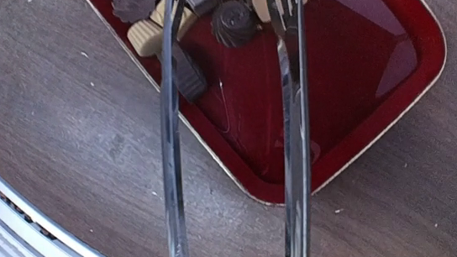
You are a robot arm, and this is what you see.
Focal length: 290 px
**Question:** Could you tell me the width of the chocolate, in cm?
**Answer:** 3 centimeters.

**Question:** Give an estimate of the distance between the chocolate near x=233, y=22 and the tray near x=365, y=60. In cm, please.
**Answer:** 9 centimeters.

**Question:** Give me the depth of the tray. In cm, please.
**Answer:** 17 centimeters.

